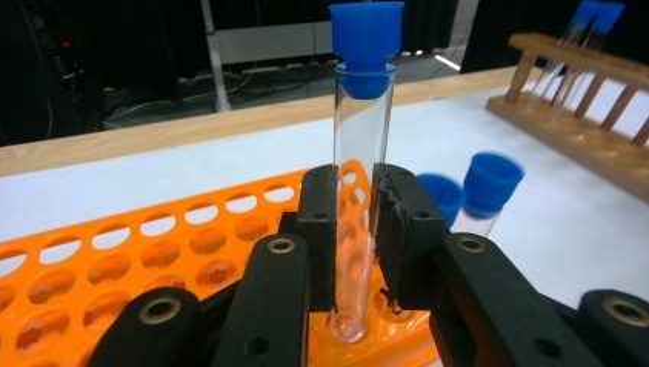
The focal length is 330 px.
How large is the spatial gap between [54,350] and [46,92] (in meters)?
1.296

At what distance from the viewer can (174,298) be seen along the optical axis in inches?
2.36

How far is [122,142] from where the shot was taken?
0.362 metres

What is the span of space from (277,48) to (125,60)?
27.59 inches

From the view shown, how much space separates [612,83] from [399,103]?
321 millimetres

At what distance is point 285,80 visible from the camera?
1995 millimetres

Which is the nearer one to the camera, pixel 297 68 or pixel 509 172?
pixel 509 172

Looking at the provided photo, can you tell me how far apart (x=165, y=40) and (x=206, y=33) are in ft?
0.590

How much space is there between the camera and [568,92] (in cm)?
34.7

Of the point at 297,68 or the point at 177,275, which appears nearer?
the point at 177,275

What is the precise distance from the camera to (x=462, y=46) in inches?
103.10

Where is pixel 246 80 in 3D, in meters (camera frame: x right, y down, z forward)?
(-0.457, -0.606, 1.954)

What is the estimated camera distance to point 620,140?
32.3 cm

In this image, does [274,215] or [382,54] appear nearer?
[382,54]

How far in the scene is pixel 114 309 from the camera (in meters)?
0.140

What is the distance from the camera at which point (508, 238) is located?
0.240 m

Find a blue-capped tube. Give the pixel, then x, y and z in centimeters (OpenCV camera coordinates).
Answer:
(362,189), at (0.9, 0.1, 8.0)

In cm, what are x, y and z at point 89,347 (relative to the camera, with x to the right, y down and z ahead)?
(-9.0, 6.3, 12.6)
